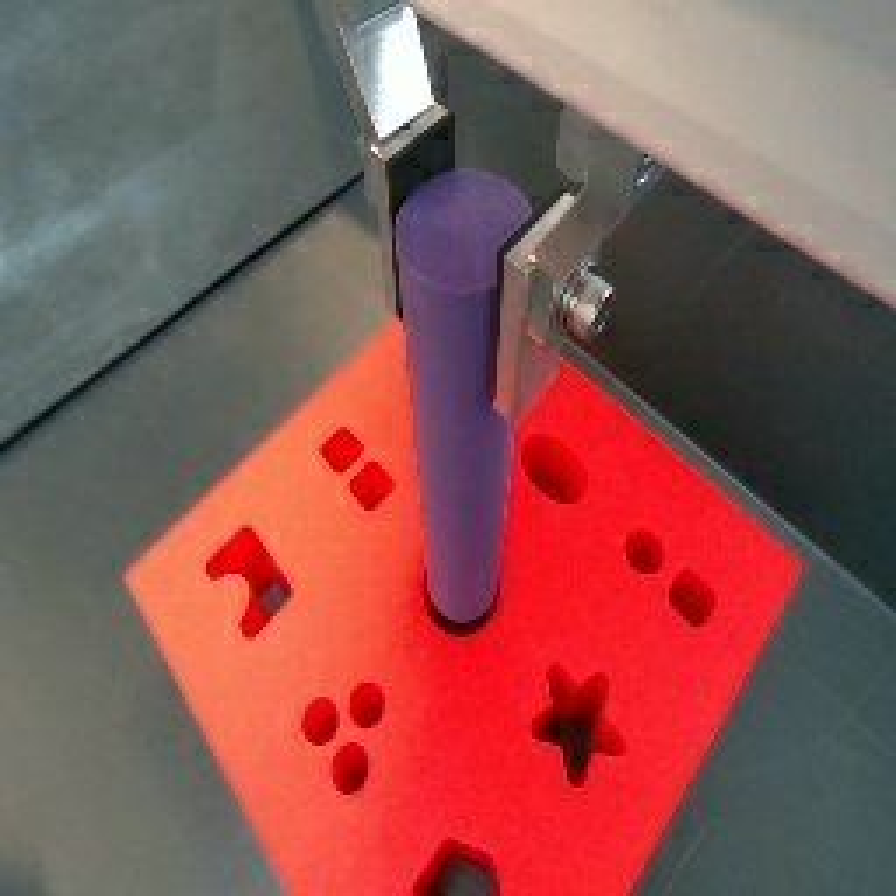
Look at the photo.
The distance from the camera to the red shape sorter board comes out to 221 millimeters.
